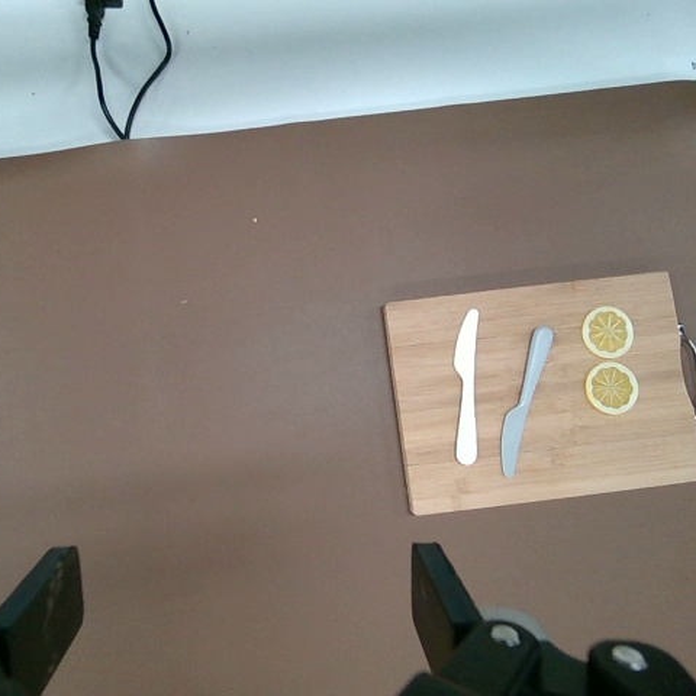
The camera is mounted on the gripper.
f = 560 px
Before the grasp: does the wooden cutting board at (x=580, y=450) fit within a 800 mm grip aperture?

yes

